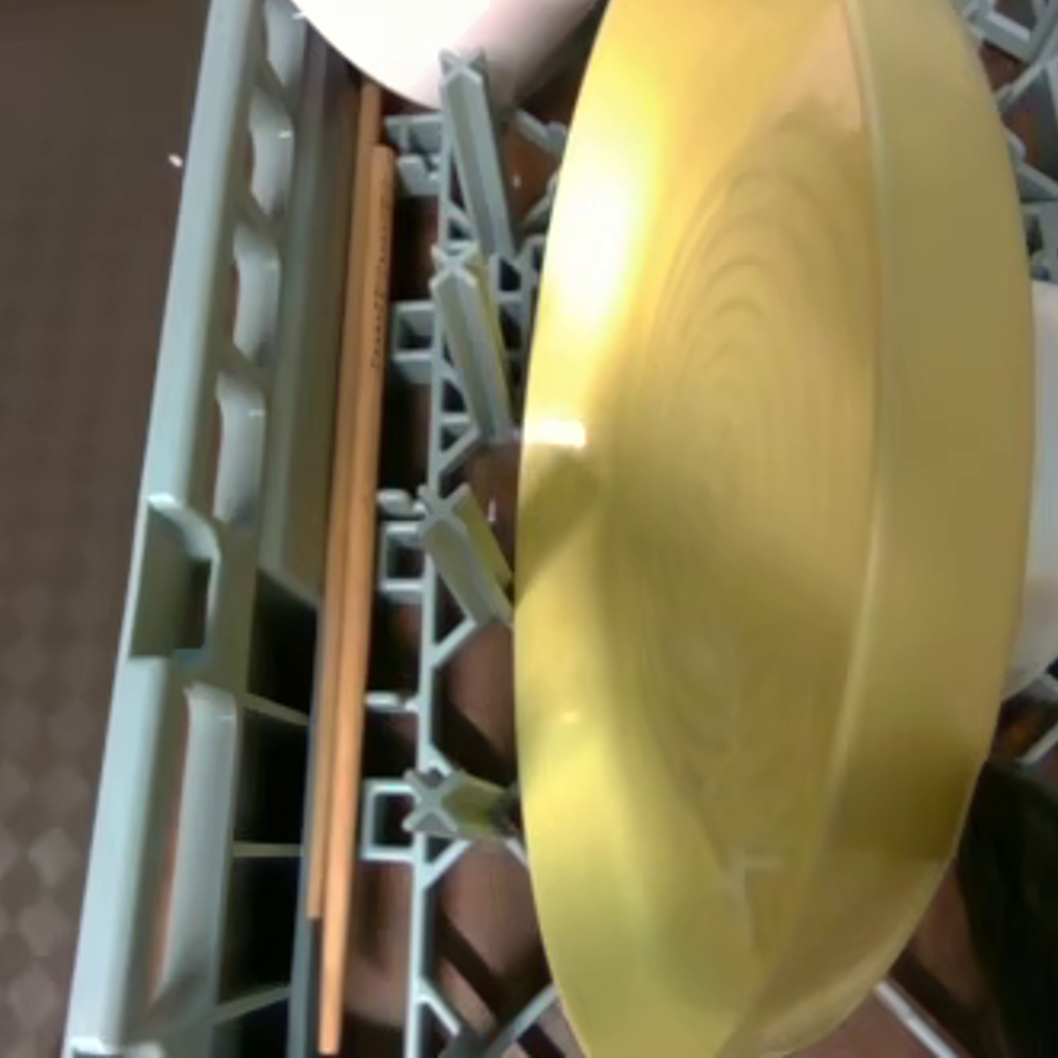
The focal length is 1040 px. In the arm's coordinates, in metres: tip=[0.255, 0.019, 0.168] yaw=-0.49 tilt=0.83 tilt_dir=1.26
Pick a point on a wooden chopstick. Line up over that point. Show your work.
Wooden chopstick: at (350, 711)
Spot straight below the gripper: (564, 882)
Error right in the picture ≈ -0.051 m
Error up in the picture ≈ 0.040 m
Picture right, in the arm's axes = (cos(yaw), sin(yaw)) = (cos(-0.49), sin(-0.49)) = (0.882, -0.471)
Picture up, in the arm's axes = (-sin(yaw), cos(yaw)) = (0.471, 0.882)
Move = error right · picture right + error up · picture up = -0.051 · (0.882, -0.471) + 0.040 · (0.471, 0.882) = (-0.026, 0.059) m
Goal = tip + move = (0.255, 0.019) + (-0.026, 0.059) = (0.229, 0.078) m
Distance to move = √((-0.026)² + 0.059²) = 0.064 m
Lined up before moving (within 0.02 m)? 0.064 ≥ 0.02, so no
